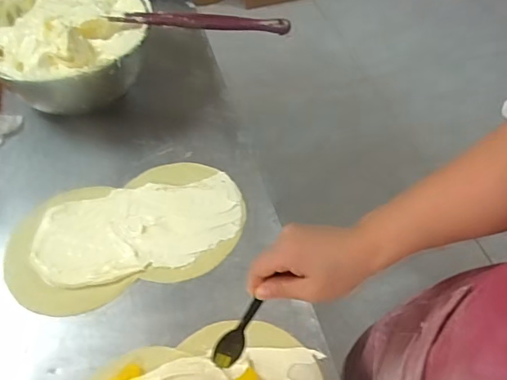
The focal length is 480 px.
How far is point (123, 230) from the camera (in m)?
0.60
